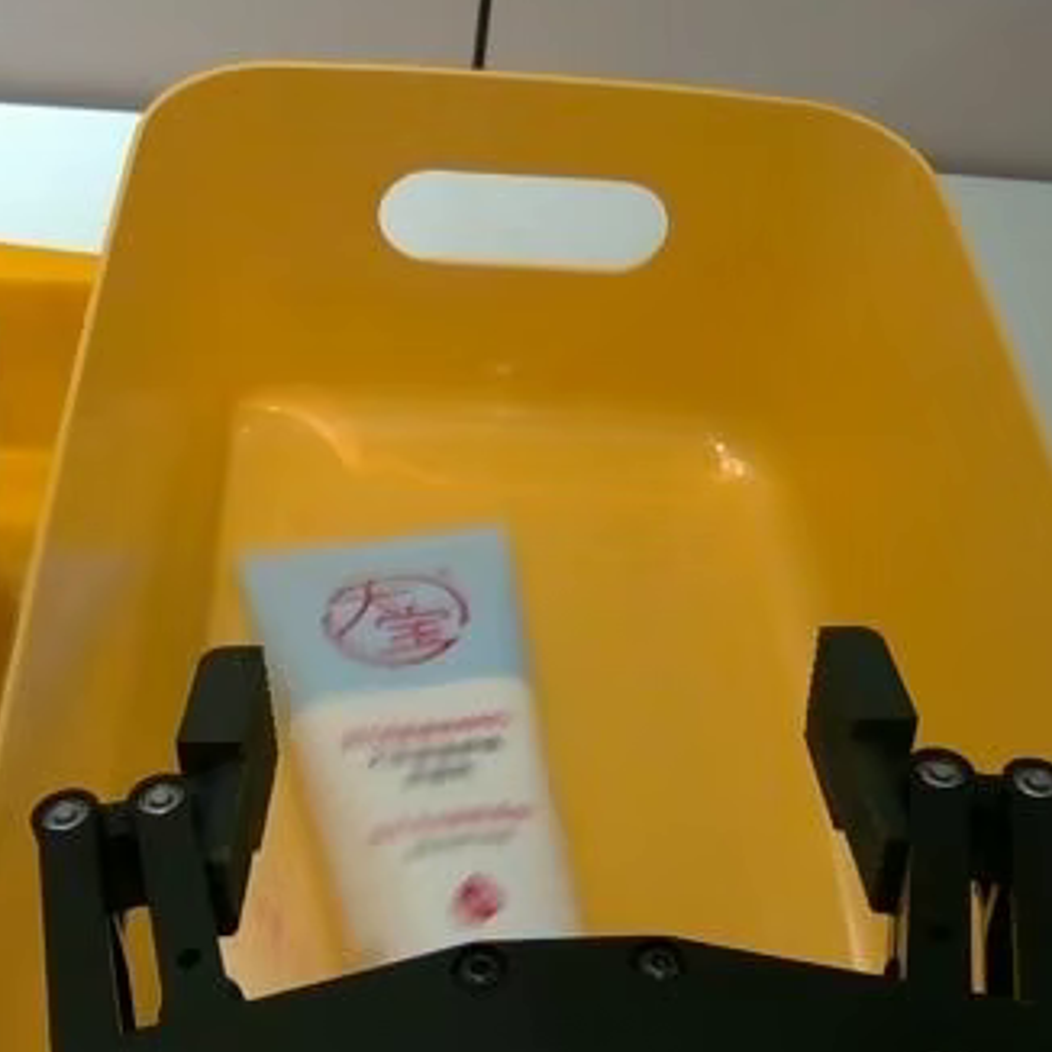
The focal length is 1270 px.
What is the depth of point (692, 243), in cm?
37.9
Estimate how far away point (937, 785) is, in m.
0.15
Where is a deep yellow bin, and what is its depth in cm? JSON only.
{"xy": [759, 437], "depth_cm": 42.3}
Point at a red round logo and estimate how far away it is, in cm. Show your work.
Position in the image: (401, 617)
Edges: (324, 621), (466, 621)
Size in pixels = 466 - 324 = 142 px
Real size ~ 3.8 cm
Distance from the camera = focal length * real size / size in pixels = 1270 * 3.8 / 142 = 34.0 cm
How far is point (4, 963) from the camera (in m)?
0.20
